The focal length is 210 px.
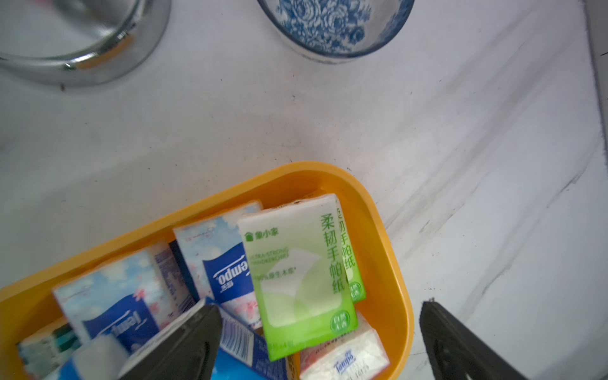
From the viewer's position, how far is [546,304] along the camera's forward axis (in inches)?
10.09

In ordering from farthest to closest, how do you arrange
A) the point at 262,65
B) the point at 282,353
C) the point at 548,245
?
1. the point at 548,245
2. the point at 262,65
3. the point at 282,353

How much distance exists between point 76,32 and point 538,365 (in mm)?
546

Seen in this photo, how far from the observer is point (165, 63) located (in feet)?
0.531

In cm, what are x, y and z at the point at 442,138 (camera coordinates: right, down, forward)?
(12.7, -4.8, 21.1)

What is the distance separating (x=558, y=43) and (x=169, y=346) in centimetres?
40.1

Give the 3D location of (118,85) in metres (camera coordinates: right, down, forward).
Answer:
(-0.144, -0.073, 0.157)

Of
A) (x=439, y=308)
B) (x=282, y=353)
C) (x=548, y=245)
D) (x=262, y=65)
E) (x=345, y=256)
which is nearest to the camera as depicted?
(x=439, y=308)

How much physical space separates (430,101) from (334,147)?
104mm

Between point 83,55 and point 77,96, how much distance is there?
0.030 meters

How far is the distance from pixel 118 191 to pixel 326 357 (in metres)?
0.186

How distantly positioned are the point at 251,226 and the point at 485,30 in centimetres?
28.1

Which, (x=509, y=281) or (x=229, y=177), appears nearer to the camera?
(x=229, y=177)

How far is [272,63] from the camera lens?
0.176 meters

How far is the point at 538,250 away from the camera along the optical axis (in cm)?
24.7

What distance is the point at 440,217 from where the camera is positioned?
8.59 inches

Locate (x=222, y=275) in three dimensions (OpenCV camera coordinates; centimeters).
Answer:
(-5.5, 4.7, 12.8)

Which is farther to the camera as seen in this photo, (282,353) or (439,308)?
(282,353)

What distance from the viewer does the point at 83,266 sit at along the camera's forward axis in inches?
4.60

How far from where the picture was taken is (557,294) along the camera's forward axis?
0.258 meters

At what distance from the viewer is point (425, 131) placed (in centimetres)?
20.7

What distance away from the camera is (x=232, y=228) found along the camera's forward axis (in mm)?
128

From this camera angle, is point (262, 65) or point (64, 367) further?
point (262, 65)
